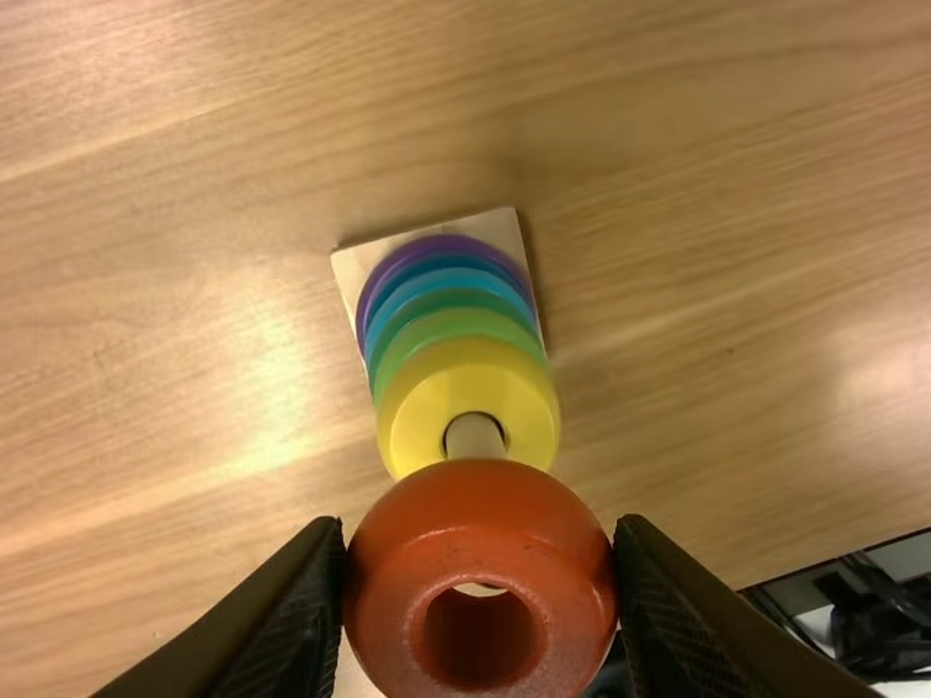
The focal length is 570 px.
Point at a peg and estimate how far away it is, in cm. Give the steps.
Position in the image: (476, 438)
Opposite edges: (444, 435), (504, 435)
Apparent size = 504 − 444 = 60 px
Real size ≈ 1.5 cm
Depth = focal length × real size ÷ apparent size = 570 × 1.5 ÷ 60 = 14.2 cm
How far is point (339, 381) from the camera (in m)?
0.28
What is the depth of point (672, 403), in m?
0.31
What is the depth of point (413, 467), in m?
0.15
